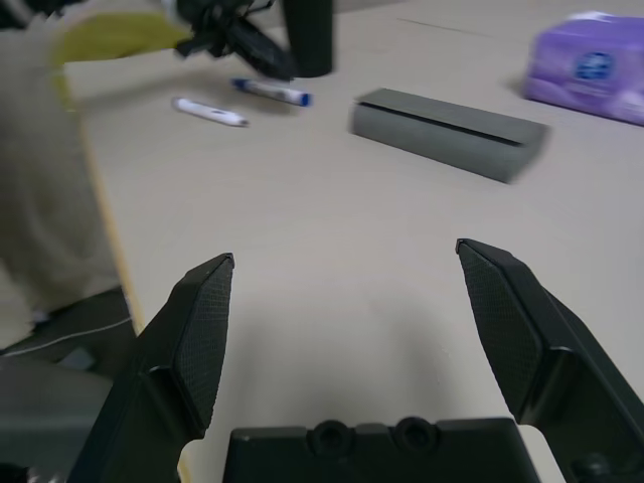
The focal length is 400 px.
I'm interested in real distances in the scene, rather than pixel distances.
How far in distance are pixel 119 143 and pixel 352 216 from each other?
0.272 metres

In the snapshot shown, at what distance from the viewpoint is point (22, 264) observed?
1.187 m

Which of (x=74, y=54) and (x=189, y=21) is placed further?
(x=74, y=54)

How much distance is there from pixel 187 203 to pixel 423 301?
0.191 metres

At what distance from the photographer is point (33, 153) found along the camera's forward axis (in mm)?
1081

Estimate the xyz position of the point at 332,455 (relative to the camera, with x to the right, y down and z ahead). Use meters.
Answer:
(0.002, 0.033, 0.060)

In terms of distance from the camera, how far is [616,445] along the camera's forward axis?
0.217 feet

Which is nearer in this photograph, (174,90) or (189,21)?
(189,21)

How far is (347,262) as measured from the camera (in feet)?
0.798

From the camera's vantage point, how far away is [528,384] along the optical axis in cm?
8.3

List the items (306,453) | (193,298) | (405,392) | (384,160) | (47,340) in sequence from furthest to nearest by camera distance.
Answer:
(47,340) > (384,160) > (405,392) > (193,298) > (306,453)

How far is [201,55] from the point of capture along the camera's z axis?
2.146 feet

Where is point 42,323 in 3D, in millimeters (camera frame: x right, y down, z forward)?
(-889, 267, 1269)

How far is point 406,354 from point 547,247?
12.4 centimetres

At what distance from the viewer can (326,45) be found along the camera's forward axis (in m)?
0.510

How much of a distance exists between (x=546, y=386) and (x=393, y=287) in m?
0.145

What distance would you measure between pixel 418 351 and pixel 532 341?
0.115 metres

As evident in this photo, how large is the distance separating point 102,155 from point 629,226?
439 mm

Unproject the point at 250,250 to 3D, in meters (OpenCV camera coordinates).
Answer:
(-0.043, 0.006, 0.257)

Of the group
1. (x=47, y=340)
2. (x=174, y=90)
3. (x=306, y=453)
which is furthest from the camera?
(x=47, y=340)

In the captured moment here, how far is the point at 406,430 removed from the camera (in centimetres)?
6.3

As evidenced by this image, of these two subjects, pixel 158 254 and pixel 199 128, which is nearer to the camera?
pixel 158 254

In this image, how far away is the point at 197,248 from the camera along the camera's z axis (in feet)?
0.862
